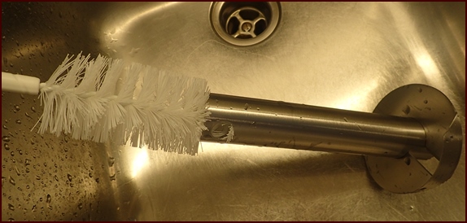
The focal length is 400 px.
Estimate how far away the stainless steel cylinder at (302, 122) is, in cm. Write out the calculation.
Opposite edges: (209, 117), (425, 135)
True span ≈ 25.7 cm
Span in the image = √((425 − 209)² + (135 − 117)²) = 217 px
Distance = focal length × true span ÷ span in the image = 400 × 25.7 ÷ 217 = 47.4 cm
